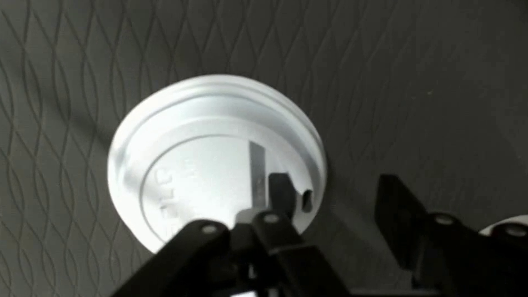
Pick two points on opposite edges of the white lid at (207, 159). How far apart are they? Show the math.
Actual size ≈ 8.6 cm
Edge pixels: (107, 173), (322, 145)
Size in the image = sqrt((322 - 107)^2 + (173 - 145)^2) = 217 px
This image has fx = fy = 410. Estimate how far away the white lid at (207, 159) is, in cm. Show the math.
Depth = focal length * actual size / size in the image = 410 * 8.6 / 217 = 16.2 cm
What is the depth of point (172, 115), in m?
0.15
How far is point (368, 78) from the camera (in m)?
0.16
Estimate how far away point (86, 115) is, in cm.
16.0
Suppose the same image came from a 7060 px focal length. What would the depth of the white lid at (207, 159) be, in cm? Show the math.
Depth = focal length * actual size / size in the image = 7060 * 8.6 / 217 = 279.8 cm
